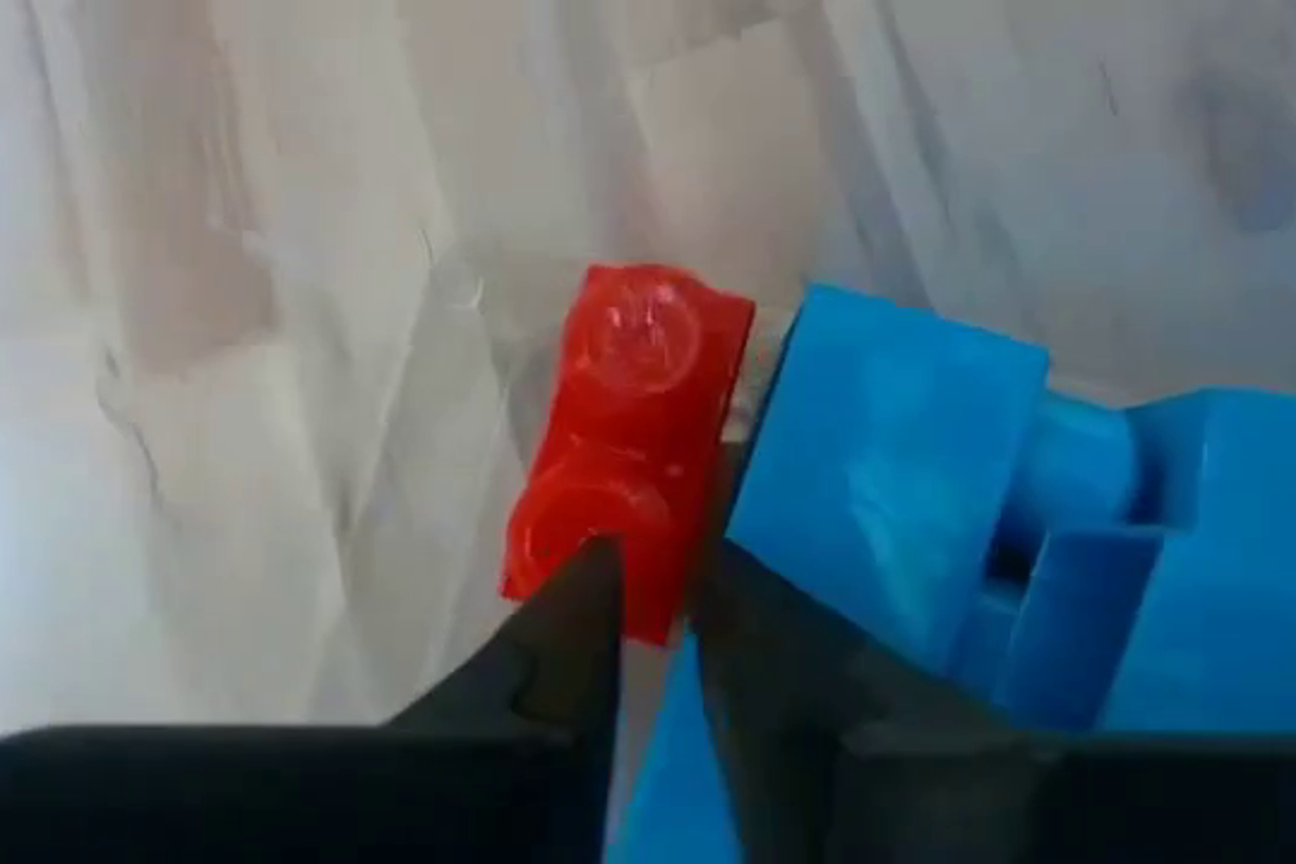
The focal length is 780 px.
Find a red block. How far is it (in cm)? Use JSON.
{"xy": [627, 457], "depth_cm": 11.0}
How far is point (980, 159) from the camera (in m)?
0.15
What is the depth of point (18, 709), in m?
0.17
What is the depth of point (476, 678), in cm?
6.6
